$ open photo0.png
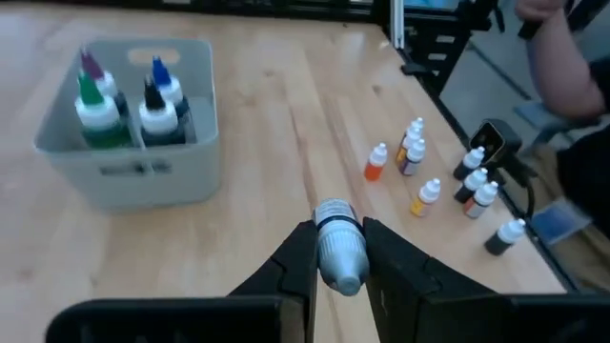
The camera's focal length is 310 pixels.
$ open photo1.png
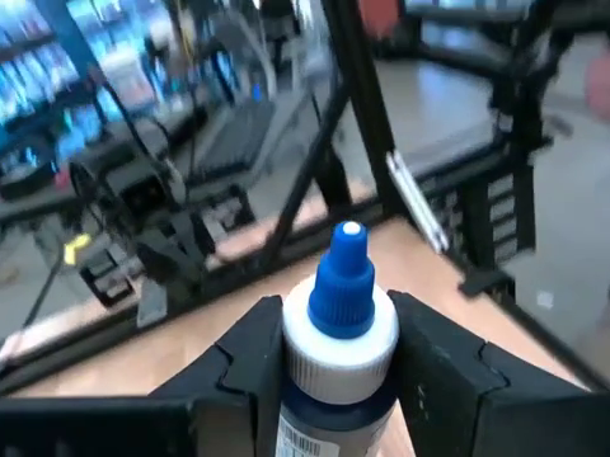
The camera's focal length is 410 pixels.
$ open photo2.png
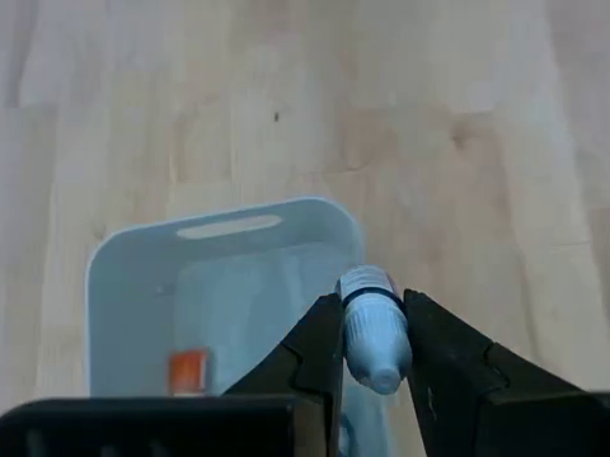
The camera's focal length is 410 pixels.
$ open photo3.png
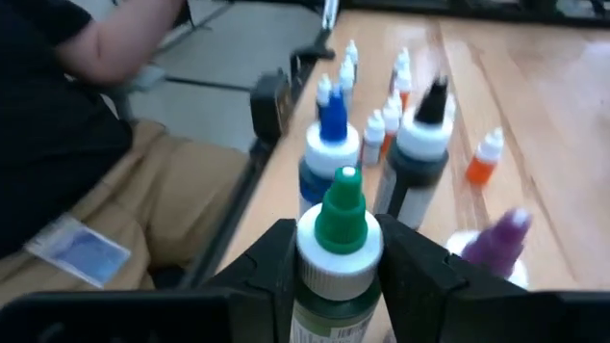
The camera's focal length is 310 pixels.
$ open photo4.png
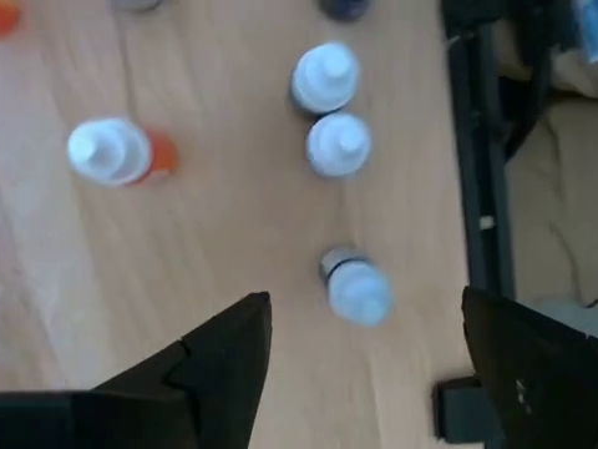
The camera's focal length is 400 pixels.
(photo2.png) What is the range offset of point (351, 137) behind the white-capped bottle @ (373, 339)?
20.2 cm.
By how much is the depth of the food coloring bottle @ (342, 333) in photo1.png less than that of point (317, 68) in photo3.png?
34.5 cm.
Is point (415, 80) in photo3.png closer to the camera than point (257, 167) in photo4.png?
No.
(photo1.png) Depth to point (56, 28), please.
128.7 cm.
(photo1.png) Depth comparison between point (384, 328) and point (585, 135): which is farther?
Point (585, 135).
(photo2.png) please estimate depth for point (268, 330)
26.5 cm.
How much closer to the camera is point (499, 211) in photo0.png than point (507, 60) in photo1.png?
25.1 cm.
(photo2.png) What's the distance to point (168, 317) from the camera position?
27.2 cm.
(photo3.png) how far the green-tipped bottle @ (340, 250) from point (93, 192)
54.7 cm.
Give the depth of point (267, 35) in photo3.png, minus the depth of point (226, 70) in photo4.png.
249.1 cm.
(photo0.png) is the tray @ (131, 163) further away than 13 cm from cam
Yes.
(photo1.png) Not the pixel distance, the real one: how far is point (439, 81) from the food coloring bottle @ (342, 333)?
379.8 cm.
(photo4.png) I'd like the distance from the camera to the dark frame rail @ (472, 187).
15.2 cm.
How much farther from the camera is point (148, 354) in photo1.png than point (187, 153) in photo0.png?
33.6 cm.
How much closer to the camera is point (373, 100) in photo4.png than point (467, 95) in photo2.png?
13.2 cm.
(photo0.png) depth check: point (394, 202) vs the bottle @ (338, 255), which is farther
Point (394, 202).
